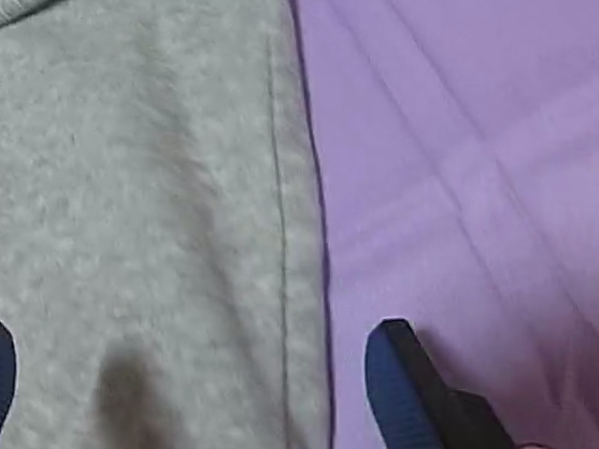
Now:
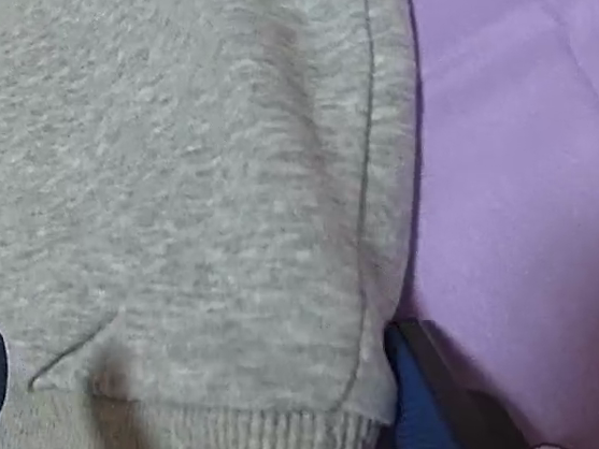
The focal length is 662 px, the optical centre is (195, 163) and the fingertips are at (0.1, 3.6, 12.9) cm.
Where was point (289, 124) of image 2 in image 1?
[215, 312]
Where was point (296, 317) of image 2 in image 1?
out of view
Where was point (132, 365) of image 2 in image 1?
out of view
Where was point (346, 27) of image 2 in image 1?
[260, 203]
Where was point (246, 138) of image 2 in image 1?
[176, 323]
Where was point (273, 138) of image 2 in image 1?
[202, 326]
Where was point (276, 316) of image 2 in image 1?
out of view
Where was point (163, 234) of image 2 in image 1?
[90, 385]
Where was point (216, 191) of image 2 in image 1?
[146, 358]
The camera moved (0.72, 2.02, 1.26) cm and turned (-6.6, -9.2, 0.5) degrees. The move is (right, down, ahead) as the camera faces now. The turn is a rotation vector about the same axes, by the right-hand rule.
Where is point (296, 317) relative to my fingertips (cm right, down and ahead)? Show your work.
Same point in image 1: out of view, so can't triangulate
Depth by eye ≈ 11.1 cm
Right of the camera = (x - centre x) · depth / focal length = (296 - 195) · 11.1 / 662 = 1.7 cm
Down from the camera = (y - centre y) · depth / focal length = (317 - 163) · 11.1 / 662 = 2.6 cm
Offset = (right, down, depth) - fingertips = (1.7, 2.6, 11.1) - (0.1, 3.6, 12.9) = (1.6, -1.0, -1.8) cm
Between the fingers? maybe
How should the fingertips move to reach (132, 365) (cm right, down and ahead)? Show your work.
Same point in image 1: out of view, so can't triangulate
Depth by eye ≈ 13.3 cm
Right of the camera = (x - centre x) · depth / focal length = (132 - 195) · 13.3 / 662 = -1.3 cm
Down from the camera = (y - centre y) · depth / focal length = (365 - 163) · 13.3 / 662 = 4.1 cm
Offset = (right, down, depth) - fingertips = (-1.3, 4.1, 13.3) - (0.1, 3.6, 12.9) = (-1.4, 0.5, 0.4) cm
Between the fingers? yes
